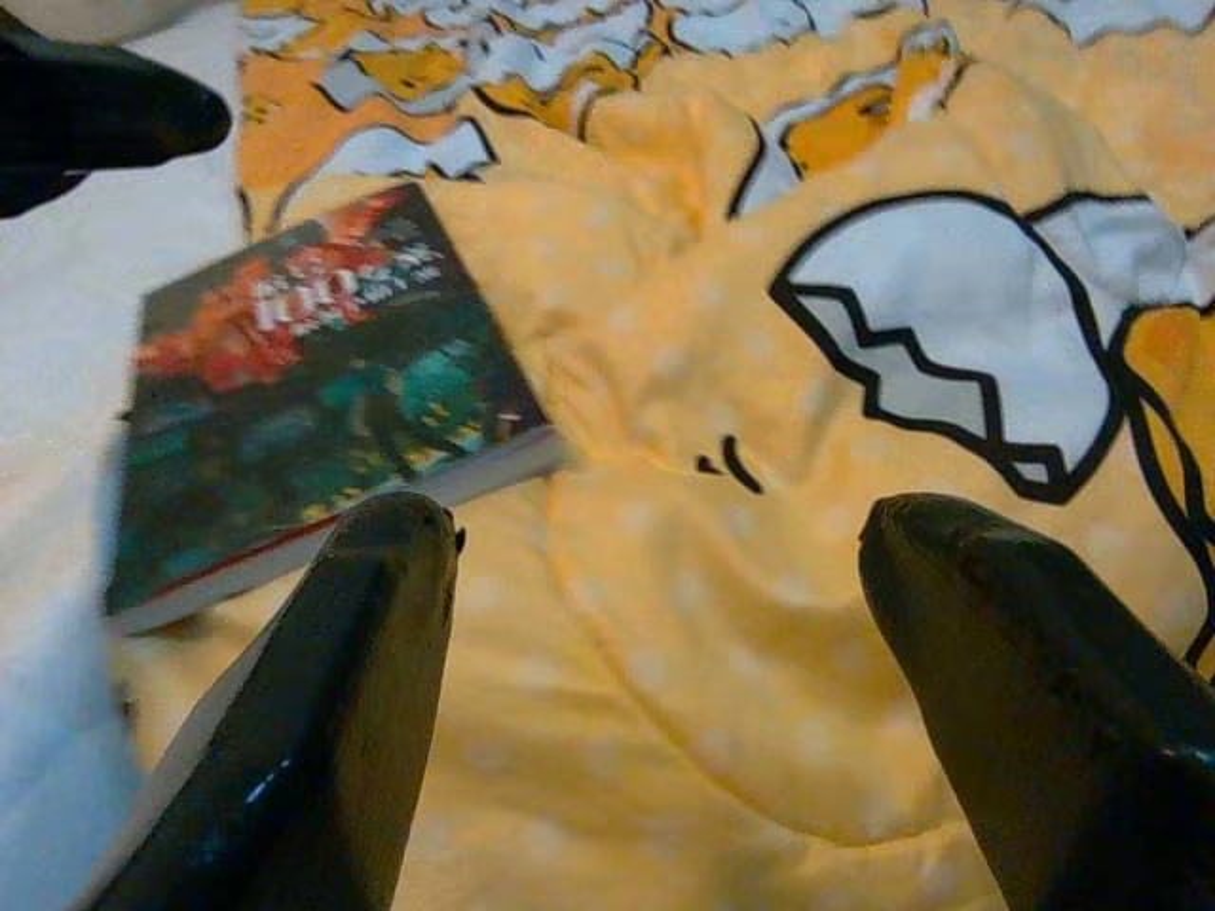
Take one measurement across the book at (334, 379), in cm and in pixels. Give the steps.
True span ≈ 13.9 cm
Endpoints: (123, 465), (490, 316)
Span in pixels = √((490 − 123)² + (465 − 316)²) = 396 px
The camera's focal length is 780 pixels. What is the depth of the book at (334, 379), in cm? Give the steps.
Depth = focal length × true span ÷ span in pixels = 780 × 13.9 ÷ 396 = 27.4 cm
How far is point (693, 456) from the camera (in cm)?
24.7
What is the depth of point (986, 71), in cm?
34.1
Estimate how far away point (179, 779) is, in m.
0.057
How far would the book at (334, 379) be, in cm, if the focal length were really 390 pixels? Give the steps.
Depth = focal length × true span ÷ span in pixels = 390 × 13.9 ÷ 396 = 13.7 cm
